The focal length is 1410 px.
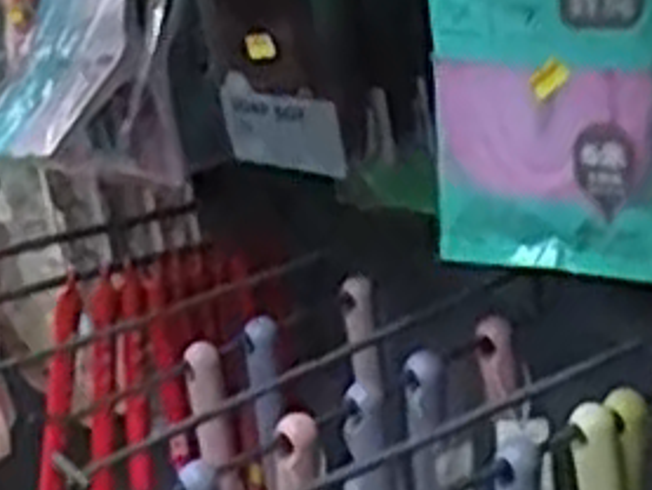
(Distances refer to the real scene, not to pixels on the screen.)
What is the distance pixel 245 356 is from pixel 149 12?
0.748 ft

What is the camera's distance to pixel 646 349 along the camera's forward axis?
757 mm

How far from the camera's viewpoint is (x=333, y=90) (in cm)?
75.2

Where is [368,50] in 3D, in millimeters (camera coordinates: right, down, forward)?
(22, -102, 746)

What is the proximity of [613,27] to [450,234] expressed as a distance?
14.8 cm

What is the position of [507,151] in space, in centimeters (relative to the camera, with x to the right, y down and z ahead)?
(9.0, -4.6, 70.9)

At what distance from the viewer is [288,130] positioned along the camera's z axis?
0.75 m

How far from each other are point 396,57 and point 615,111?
131 millimetres

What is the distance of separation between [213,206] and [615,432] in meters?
0.47

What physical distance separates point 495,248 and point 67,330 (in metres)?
0.38

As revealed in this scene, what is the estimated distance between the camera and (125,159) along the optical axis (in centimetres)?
82.7

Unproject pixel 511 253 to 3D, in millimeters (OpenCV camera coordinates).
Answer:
(96, 4, 741)

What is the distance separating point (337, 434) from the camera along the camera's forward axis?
31.49 inches

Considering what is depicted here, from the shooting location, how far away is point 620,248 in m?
0.71

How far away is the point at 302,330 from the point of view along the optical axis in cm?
93.7

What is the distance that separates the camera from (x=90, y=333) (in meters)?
1.00

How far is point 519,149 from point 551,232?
0.164 feet

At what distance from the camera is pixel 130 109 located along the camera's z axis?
82.2 centimetres
